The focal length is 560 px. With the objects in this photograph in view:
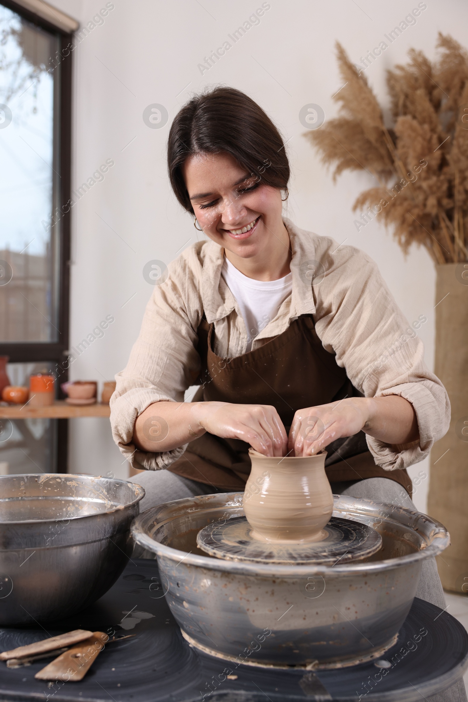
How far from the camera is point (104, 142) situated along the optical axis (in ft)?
9.70

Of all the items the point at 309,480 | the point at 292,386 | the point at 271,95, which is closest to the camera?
the point at 309,480

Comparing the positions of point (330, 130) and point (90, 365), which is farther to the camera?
point (90, 365)

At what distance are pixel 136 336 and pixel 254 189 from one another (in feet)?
5.92

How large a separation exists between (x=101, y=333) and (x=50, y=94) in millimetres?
1272

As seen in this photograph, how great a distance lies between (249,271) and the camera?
1354 millimetres

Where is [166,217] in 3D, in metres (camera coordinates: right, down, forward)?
(-0.34, -0.67, 2.81)

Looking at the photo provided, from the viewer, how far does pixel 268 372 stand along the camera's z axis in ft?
4.26

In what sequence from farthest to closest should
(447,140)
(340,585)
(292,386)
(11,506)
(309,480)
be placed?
1. (447,140)
2. (292,386)
3. (11,506)
4. (309,480)
5. (340,585)

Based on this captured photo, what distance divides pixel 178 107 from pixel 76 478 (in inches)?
90.0

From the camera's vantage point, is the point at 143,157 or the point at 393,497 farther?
the point at 143,157

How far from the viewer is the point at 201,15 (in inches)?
107

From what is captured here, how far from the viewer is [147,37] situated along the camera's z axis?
2.83 m

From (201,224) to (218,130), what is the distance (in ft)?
0.65

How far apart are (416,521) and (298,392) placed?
19.0 inches

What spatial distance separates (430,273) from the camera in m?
2.35

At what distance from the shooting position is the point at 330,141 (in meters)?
2.37

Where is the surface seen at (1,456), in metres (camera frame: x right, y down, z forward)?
(-1.13, 0.51, 2.74)

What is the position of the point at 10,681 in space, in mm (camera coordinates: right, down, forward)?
(-264, 391, 665)

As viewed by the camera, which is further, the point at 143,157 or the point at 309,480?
the point at 143,157

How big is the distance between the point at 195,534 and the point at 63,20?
287 centimetres

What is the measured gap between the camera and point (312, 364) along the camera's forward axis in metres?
1.31

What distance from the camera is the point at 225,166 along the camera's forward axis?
1.16m
